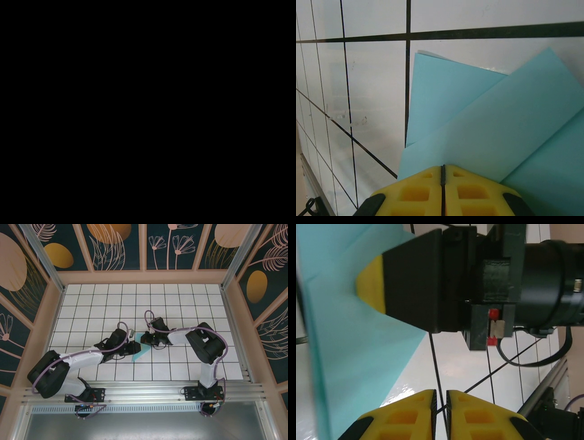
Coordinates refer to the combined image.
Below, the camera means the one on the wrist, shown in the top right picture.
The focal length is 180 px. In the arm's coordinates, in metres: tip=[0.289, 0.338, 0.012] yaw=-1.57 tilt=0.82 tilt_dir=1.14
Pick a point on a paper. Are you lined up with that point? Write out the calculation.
Paper: at (498, 131)
Going straight down, the gripper lands at: (447, 173)
Gap right in the picture ≈ 0.029 m
Gap up in the picture ≈ 0.029 m
Picture right, in the arm's axes = (cos(yaw), sin(yaw)) = (cos(-1.57), sin(-1.57)) = (0.001, -1.000)
Picture up, in the arm's axes = (-sin(yaw), cos(yaw)) = (1.000, 0.001)
Move = gap right × picture right + gap up × picture up = 0.029 × (0.001, -1.000) + 0.029 × (1.000, 0.001) = (0.029, -0.029) m
Target = tip + move = (0.289, 0.338) + (0.029, -0.029) = (0.318, 0.309) m
Length of the move = √(0.029² + (-0.029)²) = 0.041 m
Lined up (within 0.02 m)? 0.041 ≥ 0.02, so no
